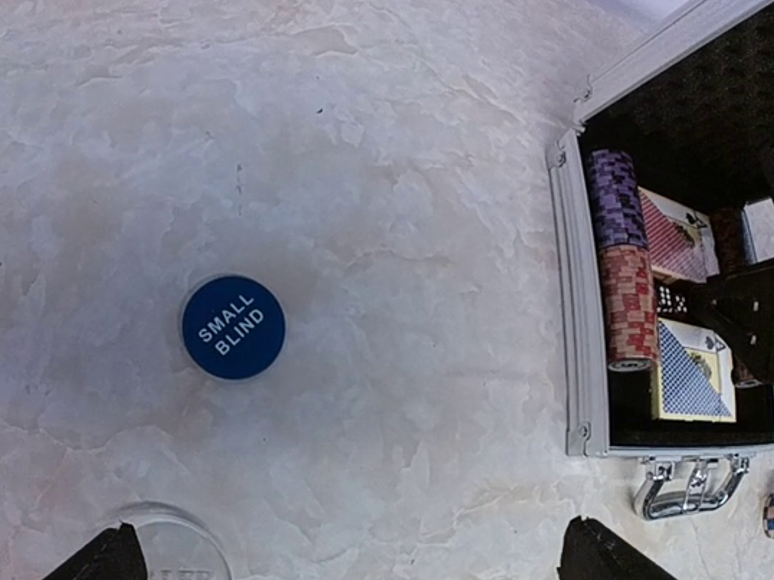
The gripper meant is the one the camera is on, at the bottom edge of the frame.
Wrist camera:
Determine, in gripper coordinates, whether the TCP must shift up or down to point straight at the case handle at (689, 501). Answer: down
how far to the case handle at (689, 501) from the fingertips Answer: 28.4 cm
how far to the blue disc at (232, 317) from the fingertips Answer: 15.6 cm
